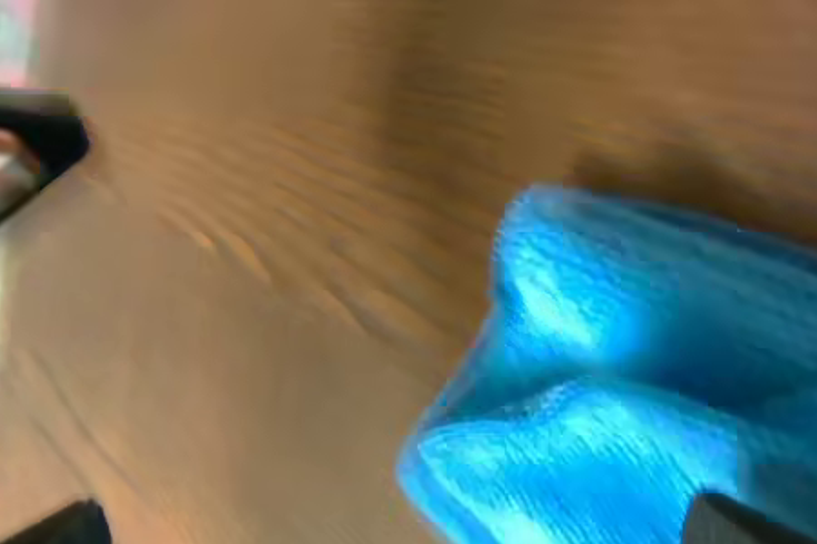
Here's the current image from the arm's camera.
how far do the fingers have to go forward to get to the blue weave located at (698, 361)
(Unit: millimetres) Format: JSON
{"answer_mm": 47}
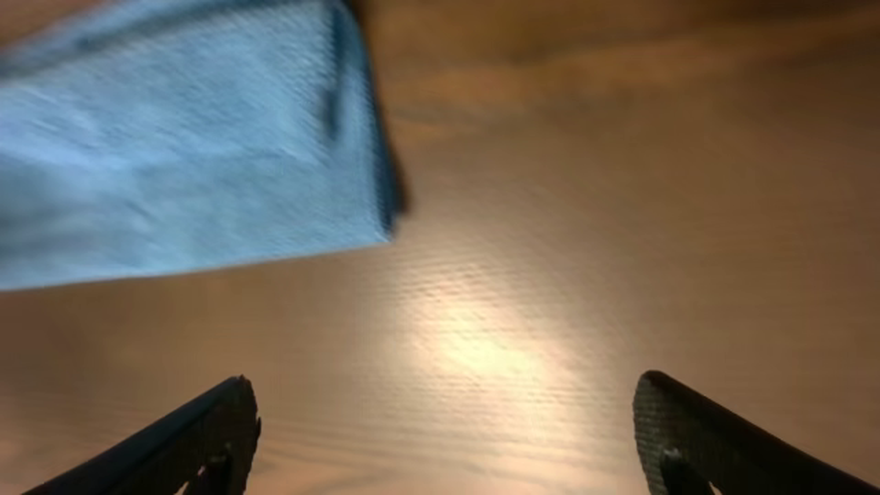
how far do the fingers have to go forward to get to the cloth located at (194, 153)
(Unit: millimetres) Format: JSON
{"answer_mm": 138}
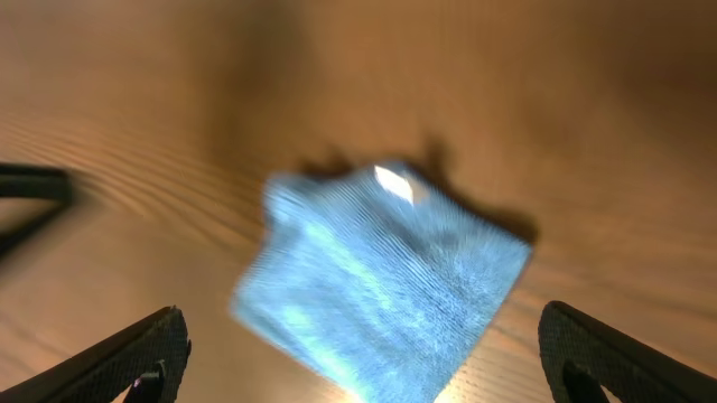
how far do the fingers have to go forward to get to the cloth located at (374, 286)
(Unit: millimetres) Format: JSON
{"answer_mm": 103}
